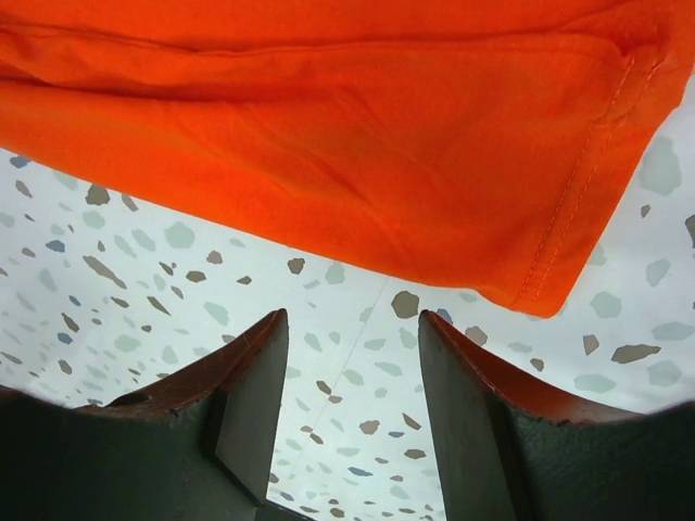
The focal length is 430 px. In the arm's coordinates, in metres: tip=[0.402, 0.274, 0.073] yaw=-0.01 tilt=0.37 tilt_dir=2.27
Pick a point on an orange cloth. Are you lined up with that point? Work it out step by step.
Orange cloth: pixel (432, 141)
Where the gripper would land: (382, 241)
Gap right in the image ≈ 0.018 m
Gap up in the image ≈ 0.047 m
Image right, in the arm's axes = (cos(yaw), sin(yaw)) = (cos(-0.01), sin(-0.01)) = (1.000, -0.010)
Image up, in the arm's axes = (-sin(yaw), cos(yaw)) = (0.010, 1.000)
Move = gap right · image right + gap up · image up = 0.018 · (1.000, -0.010) + 0.047 · (0.010, 1.000) = (0.018, 0.047) m
Goal = tip + move = (0.402, 0.274) + (0.018, 0.047) = (0.420, 0.321) m
Distance to move = √(0.018² + 0.047²) = 0.050 m
Lined up (within 0.02 m)? 0.050 ≥ 0.02, so no
